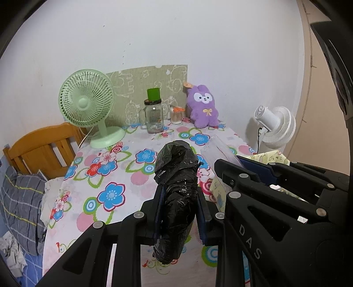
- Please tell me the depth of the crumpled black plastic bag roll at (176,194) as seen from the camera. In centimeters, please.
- Roughly 9.0 centimeters.
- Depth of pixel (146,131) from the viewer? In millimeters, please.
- Roughly 589 millimeters.
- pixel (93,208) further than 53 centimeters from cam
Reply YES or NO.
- NO.
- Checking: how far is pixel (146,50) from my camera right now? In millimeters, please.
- Roughly 466 millimeters.
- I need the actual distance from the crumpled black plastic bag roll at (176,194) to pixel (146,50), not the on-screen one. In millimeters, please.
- Roughly 634 millimeters.
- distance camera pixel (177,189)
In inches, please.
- Roughly 3.6 inches.
